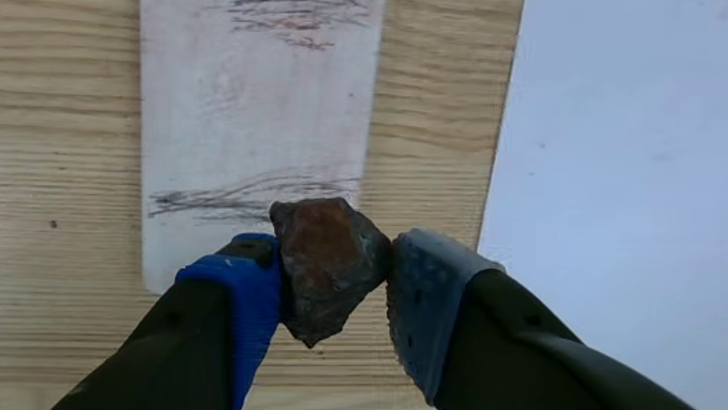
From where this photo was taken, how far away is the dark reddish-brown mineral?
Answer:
4.9 in
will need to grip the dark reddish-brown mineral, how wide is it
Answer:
0.9 in
